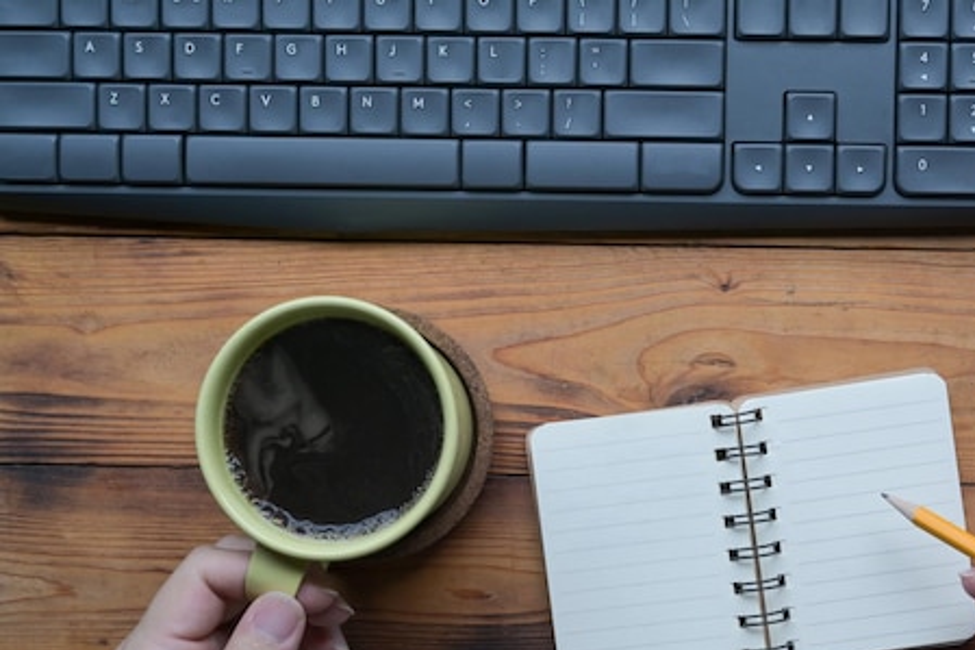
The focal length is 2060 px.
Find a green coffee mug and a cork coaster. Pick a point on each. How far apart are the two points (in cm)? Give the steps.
Green coffee mug: pixel (328, 433), depth ≈ 71.8 cm
Cork coaster: pixel (478, 448), depth ≈ 75.8 cm
Gap across the image ≈ 4.9 cm
Depth gap = 75.8 - 71.8 = 4.0 cm
Distance = sqrt(gap across the image^2 + depth gap^2) = sqrt(4.9^2 + 4.0^2) = 6.3 cm
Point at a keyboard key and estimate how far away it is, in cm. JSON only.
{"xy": [322, 161], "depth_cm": 74.7}
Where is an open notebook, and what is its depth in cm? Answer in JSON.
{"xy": [750, 533], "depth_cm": 77.6}
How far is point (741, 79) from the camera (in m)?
0.748
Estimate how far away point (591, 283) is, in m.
0.778
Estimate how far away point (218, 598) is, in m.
0.740
